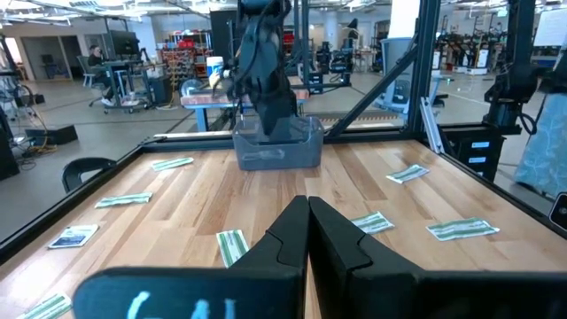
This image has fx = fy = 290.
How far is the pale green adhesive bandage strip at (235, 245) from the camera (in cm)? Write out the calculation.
Real span ~ 3.4 cm
Endpoints: (221, 250), (245, 243)
Span in pixels = sqrt((245 - 221)**2 + (250 - 243)**2) = 25 px
Depth = focal length * real span / span in pixels = 290 * 3.4 / 25 = 39.4 cm
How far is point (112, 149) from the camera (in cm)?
333.0
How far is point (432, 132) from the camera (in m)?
0.717
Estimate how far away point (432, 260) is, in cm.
34.4
